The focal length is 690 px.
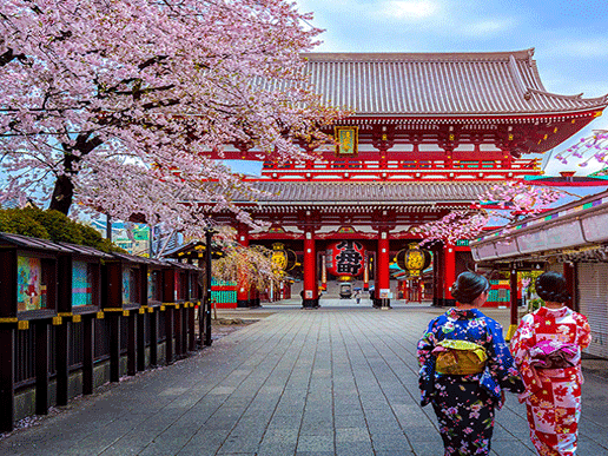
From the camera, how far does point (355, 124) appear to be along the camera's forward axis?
31375 millimetres

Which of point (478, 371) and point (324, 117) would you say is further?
point (324, 117)

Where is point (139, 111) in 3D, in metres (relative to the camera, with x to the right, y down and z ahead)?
(-2.59, -1.84, 10.77)

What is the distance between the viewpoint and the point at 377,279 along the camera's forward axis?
32.7 meters

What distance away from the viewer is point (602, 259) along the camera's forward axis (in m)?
12.2

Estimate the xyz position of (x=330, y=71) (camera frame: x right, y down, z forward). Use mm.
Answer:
(1424, -8446, 37034)

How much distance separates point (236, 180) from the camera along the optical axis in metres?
13.2

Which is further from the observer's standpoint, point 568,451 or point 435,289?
point 435,289

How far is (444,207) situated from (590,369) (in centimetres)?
1965

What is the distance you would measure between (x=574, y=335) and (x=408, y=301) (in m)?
43.6

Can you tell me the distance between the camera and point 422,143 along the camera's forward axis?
32.5m

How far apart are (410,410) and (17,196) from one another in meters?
9.32

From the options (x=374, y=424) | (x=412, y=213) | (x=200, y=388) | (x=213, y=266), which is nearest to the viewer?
(x=374, y=424)

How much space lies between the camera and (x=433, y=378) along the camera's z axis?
4466mm

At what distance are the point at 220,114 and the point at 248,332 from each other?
29.2 ft

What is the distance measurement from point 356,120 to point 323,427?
2517cm

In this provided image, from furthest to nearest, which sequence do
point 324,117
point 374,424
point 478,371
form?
1. point 324,117
2. point 374,424
3. point 478,371

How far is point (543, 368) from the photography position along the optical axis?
466cm

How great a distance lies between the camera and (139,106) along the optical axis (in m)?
10.9

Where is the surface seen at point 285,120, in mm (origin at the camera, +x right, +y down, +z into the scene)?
(-352, -2057, 13164)

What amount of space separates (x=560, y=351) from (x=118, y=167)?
32.4 ft

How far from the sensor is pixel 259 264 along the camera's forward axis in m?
26.5

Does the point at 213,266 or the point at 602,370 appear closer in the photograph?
the point at 602,370
